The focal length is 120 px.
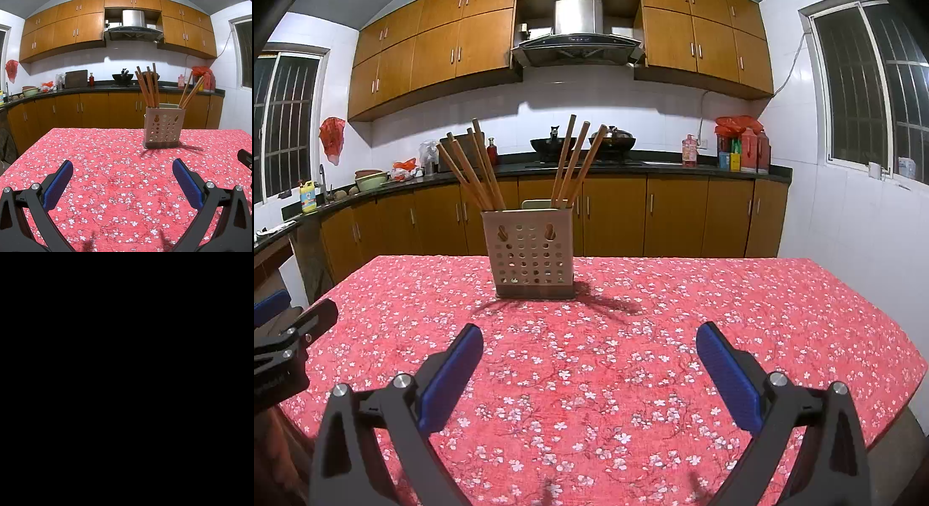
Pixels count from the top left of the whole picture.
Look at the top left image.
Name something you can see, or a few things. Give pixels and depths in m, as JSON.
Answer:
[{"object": "dark counter", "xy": [103, 88], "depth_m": 1.433}, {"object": "red floral tablecloth", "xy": [115, 174], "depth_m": 0.285}, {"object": "beige perforated utensil holder", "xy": [164, 127], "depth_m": 0.379}]

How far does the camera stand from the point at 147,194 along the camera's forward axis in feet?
0.736

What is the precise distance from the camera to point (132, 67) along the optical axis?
1.860m

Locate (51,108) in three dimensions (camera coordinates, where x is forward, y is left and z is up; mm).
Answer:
(1444, 1047, 240)

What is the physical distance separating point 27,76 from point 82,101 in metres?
1.610

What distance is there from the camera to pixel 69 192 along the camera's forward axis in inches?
8.42

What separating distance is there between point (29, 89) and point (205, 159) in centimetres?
241.0

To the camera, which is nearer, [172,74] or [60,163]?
[60,163]

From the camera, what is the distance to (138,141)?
1.486 feet

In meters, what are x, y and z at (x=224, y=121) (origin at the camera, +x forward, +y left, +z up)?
(1.576, -1.739, 0.086)

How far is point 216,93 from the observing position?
1584 millimetres

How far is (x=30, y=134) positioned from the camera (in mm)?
1289

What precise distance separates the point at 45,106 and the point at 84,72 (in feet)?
2.828

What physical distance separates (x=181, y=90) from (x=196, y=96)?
279 mm

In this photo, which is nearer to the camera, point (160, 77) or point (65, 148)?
point (65, 148)

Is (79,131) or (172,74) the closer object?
(79,131)

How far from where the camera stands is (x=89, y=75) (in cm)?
186.2

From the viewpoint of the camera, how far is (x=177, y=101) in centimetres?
152.9
